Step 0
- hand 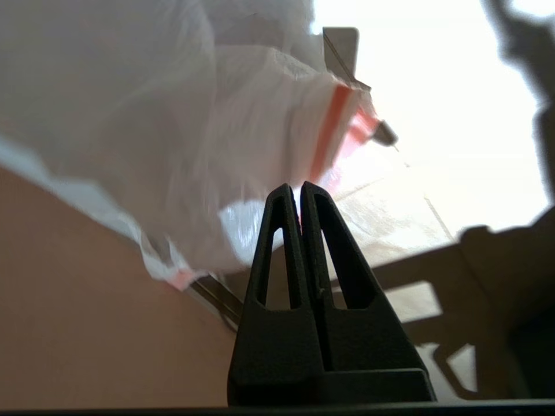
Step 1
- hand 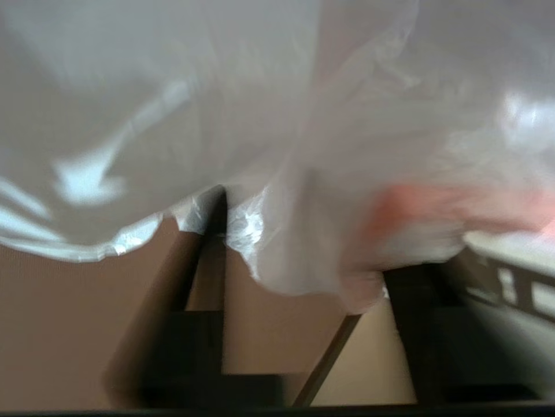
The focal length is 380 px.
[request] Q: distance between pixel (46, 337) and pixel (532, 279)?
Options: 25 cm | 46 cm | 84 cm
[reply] 46 cm
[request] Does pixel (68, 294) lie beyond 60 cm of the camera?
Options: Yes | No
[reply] No
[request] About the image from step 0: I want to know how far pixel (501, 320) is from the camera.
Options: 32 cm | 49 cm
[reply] 49 cm
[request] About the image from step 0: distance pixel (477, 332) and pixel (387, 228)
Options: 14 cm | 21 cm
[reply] 21 cm
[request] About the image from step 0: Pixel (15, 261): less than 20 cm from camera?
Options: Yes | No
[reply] No
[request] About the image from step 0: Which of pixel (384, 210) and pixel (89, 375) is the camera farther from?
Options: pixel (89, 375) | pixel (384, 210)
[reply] pixel (384, 210)
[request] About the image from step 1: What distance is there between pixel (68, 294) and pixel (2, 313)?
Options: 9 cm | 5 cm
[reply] 5 cm
